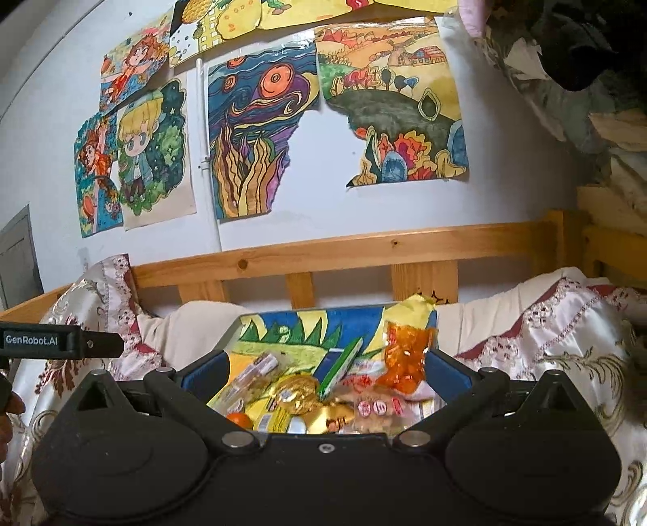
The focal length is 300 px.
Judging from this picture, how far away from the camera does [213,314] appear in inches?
21.55

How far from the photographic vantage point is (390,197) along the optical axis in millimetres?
544

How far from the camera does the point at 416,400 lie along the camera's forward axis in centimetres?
30.4

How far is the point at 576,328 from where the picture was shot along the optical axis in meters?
0.260

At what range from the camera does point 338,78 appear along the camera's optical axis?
493 mm

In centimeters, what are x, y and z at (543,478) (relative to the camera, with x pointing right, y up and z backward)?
(3.9, -3.6, -3.5)

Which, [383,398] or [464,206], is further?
[464,206]

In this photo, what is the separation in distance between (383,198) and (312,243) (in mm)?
161

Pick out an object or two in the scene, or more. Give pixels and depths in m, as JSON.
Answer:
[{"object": "gold wrapper", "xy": [297, 395], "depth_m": 0.347}, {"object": "tray", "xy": [233, 330], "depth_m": 0.537}]

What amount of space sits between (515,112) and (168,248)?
0.828m

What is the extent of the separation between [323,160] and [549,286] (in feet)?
1.476

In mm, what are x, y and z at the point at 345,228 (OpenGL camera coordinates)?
(36, 99, -575)

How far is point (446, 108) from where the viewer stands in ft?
1.551

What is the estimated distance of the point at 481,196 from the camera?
0.505 metres

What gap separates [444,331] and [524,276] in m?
0.227

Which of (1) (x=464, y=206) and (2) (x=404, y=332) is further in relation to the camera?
(1) (x=464, y=206)

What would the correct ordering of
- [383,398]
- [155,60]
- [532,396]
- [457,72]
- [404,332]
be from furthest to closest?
[155,60] > [457,72] > [404,332] > [383,398] > [532,396]

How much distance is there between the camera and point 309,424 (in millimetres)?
312
